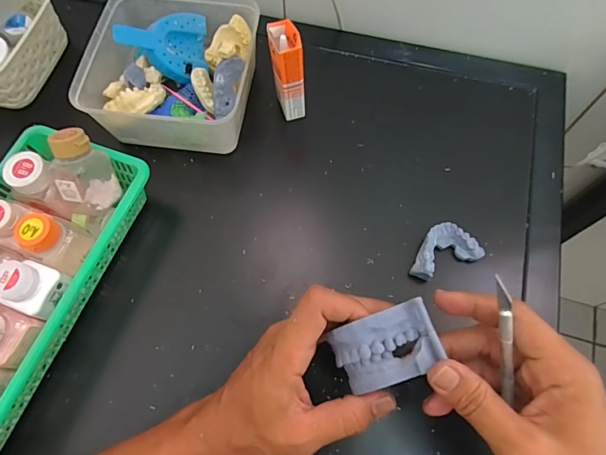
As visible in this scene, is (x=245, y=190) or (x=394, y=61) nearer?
(x=245, y=190)

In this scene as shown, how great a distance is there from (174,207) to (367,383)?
10.68 inches

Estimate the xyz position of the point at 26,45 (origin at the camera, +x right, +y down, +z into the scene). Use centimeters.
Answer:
(-29.9, -19.6, 44.8)

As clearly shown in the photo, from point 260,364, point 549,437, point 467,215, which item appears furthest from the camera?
point 467,215

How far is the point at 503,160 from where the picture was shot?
443 mm

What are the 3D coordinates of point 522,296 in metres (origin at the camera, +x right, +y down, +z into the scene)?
(0.203, 0.064, 0.384)

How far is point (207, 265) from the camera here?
402 millimetres

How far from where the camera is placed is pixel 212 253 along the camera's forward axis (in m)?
0.407

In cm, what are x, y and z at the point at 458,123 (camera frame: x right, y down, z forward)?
(17.4, -11.7, 46.3)

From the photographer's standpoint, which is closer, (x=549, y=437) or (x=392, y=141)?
(x=549, y=437)

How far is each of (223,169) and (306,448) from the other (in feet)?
0.932

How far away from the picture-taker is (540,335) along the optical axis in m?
0.247

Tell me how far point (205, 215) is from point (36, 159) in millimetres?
154

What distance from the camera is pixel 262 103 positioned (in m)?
0.479

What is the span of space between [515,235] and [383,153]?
0.155m

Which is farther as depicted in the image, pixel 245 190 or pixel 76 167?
pixel 245 190

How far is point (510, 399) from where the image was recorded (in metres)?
0.269

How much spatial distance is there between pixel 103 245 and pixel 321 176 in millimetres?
219

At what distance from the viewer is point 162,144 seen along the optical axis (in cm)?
44.6

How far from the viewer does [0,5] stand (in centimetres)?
45.4

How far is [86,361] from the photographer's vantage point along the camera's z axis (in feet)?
1.277

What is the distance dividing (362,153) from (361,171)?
2.3 cm

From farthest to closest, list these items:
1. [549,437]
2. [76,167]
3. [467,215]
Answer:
[467,215] → [76,167] → [549,437]
